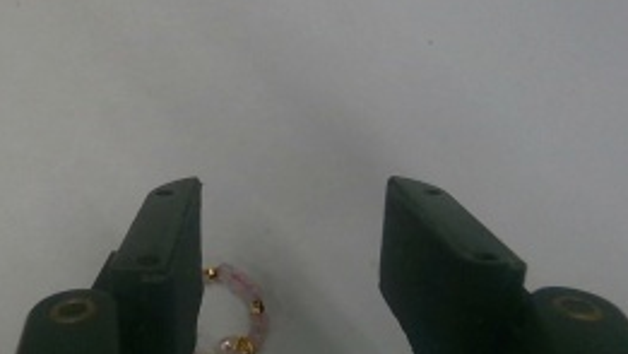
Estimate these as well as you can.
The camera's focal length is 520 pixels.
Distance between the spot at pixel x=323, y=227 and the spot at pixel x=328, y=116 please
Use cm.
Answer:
3.2cm.
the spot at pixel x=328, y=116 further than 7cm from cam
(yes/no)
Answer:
Yes.
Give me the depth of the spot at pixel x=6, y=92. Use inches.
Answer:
5.2in.
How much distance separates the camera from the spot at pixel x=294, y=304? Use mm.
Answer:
137mm.
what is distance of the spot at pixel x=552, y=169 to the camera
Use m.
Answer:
0.167m.
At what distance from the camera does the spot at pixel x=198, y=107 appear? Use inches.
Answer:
5.7in.
